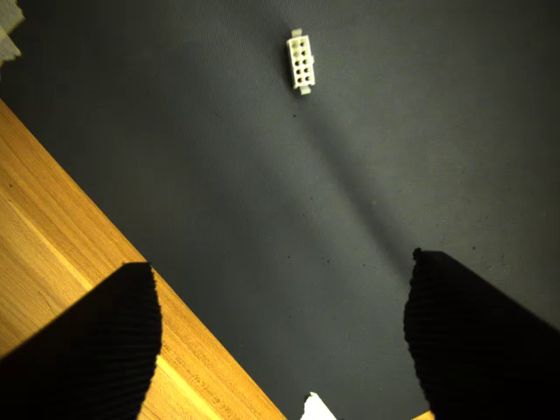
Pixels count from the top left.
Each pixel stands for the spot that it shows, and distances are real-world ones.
<question>Please estimate how far the spot at pixel (248,47) lies from the spot at pixel (381,228). Reply in plain English.</question>
<answer>Roughly 11.7 centimetres.</answer>
<question>Check: the spot at pixel (381,228) nearer than 10 centimetres to camera? Yes or no?</question>
<answer>No.</answer>
<question>Find out if the spot at pixel (248,47) is farther than 15 centimetres from the camera
Yes or no?</question>
<answer>Yes.</answer>
<question>Report the point-to-point distance between the spot at pixel (368,279) and the spot at pixel (232,374). Reply in plain English.</question>
<answer>~9.3 centimetres</answer>
<question>Compute the depth of the spot at pixel (232,374) in camera coordinates. Reply in plain English.</question>
<answer>The camera is 29.9 centimetres from the spot at pixel (232,374).</answer>
